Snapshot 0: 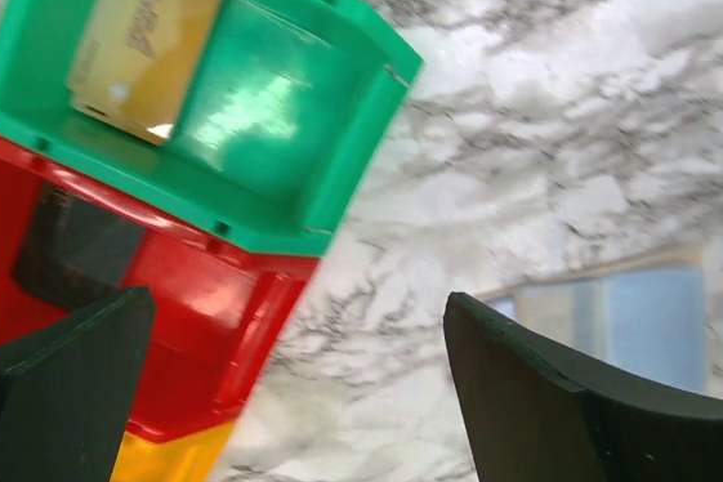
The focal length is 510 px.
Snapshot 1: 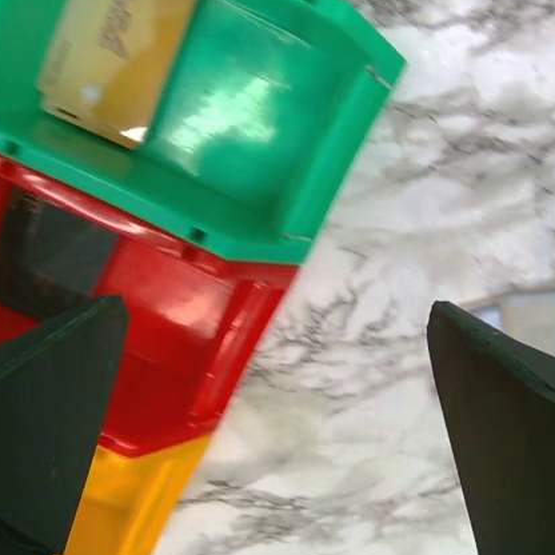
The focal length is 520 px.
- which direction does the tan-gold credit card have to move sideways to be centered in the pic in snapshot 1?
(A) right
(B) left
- (A)
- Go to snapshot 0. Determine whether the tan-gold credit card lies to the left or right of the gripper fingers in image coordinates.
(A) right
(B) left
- (B)
